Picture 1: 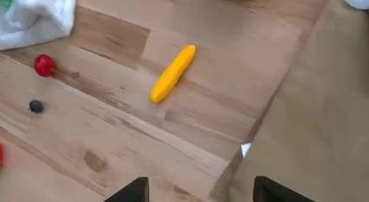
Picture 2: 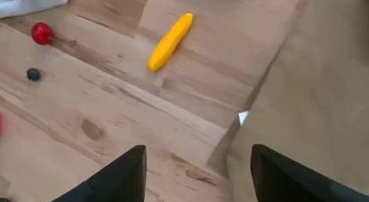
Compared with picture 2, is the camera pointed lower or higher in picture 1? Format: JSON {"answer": "higher"}
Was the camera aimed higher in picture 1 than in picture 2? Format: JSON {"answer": "yes"}
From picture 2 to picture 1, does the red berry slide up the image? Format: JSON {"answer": "no"}
